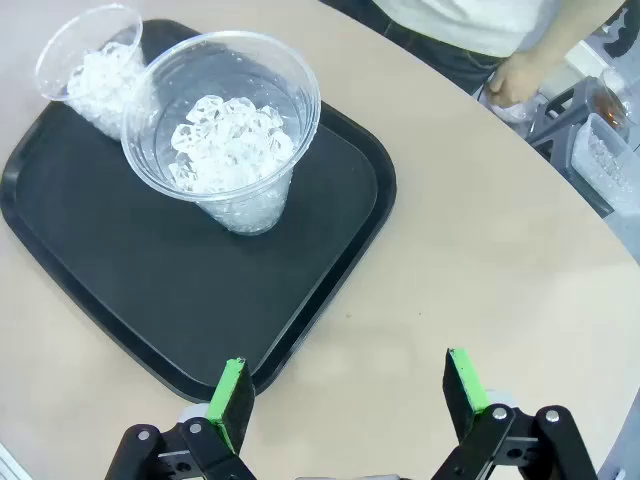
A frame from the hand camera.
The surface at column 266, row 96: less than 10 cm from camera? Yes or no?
no

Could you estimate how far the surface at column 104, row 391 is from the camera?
25.1 cm

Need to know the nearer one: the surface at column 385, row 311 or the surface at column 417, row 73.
the surface at column 385, row 311

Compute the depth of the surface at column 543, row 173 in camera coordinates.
32.7 cm

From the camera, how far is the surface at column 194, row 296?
27.3 cm

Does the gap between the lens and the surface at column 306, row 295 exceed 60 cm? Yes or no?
no

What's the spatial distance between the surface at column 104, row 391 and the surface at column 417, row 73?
42.4 cm

